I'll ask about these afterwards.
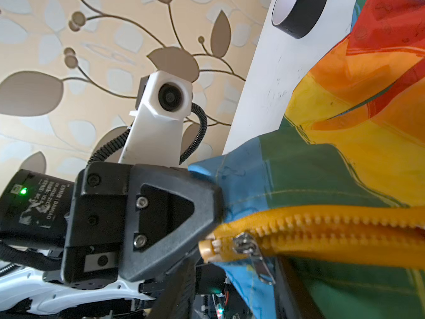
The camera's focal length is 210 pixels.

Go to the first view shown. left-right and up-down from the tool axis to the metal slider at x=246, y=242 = right by 0.3 inches; up by 0.4 inches
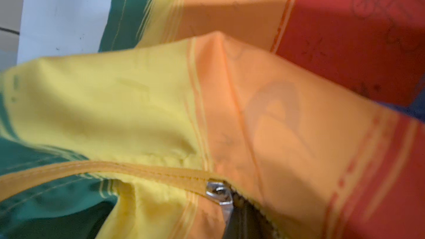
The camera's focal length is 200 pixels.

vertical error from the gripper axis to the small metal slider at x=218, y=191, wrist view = up by 0.3 inches
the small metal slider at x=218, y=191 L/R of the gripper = left
